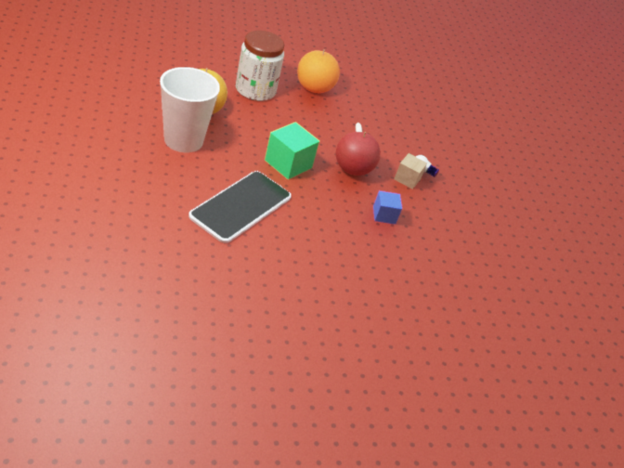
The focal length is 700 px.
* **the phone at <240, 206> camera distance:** 41.7 inches.
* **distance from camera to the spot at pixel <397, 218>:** 43.8 inches.
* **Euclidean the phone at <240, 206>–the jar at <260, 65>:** 11.8 inches.
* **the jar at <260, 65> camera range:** 48.1 inches.
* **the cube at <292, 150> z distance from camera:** 43.6 inches.
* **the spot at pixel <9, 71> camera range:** 46.6 inches.
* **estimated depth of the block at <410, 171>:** 46.4 inches.
